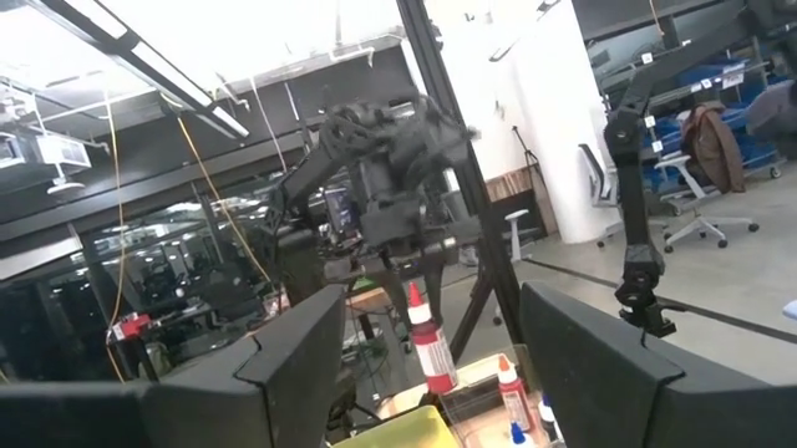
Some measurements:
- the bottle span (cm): 13
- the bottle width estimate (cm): 3
